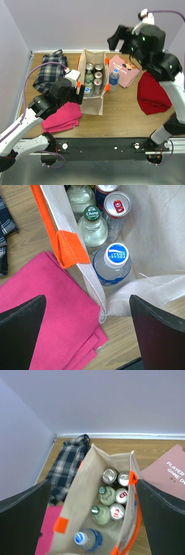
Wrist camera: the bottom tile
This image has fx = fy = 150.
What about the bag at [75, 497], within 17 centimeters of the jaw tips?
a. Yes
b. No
b.
